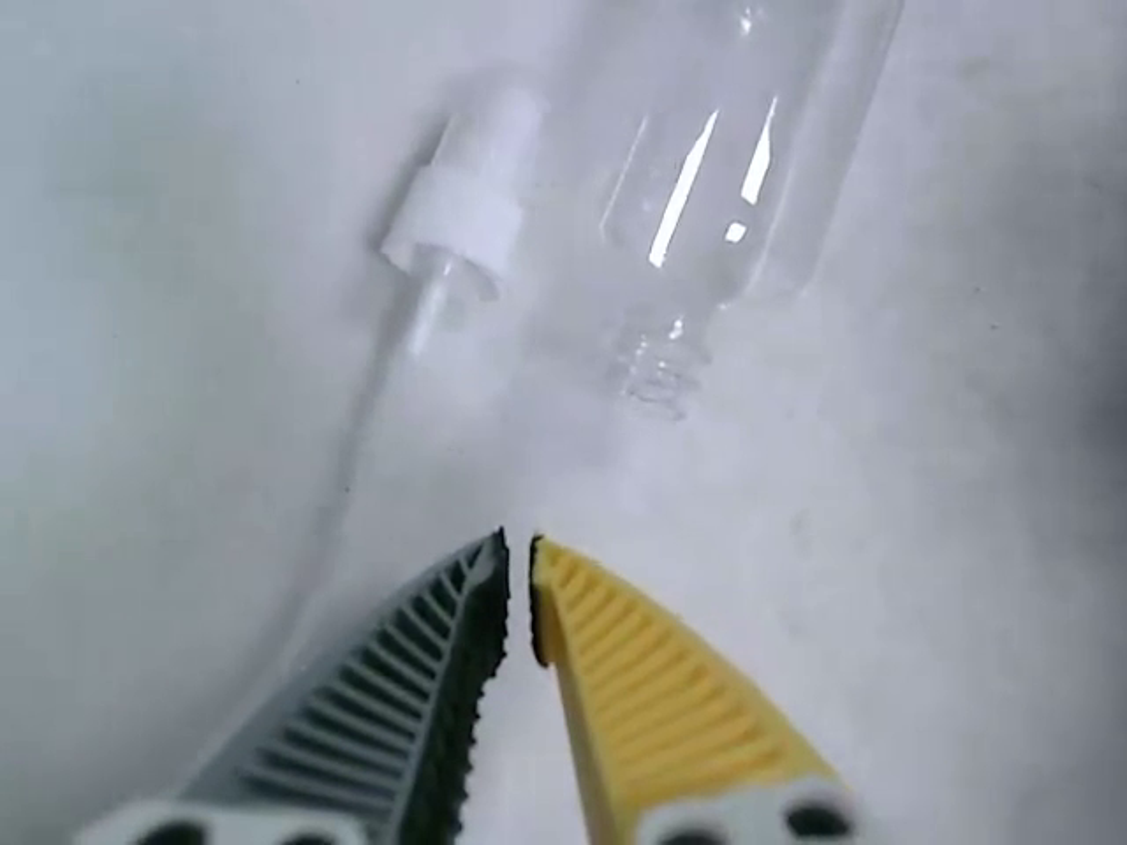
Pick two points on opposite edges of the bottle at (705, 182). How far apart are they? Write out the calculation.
Physical size ≈ 6.2 cm
Edges: (554, 131), (827, 223)
Apparent size = √((827 − 554)² + (223 − 131)²) = 288 px
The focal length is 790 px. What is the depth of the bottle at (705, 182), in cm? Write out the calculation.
Depth = focal length × physical size / apparent size = 790 × 6.2 / 288 = 17.0 cm
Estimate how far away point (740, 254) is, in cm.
16.6
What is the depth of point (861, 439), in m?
0.16
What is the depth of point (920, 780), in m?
0.14
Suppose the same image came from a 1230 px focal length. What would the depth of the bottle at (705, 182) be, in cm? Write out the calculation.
Depth = focal length × physical size / apparent size = 1230 × 6.2 / 288 = 26.5 cm
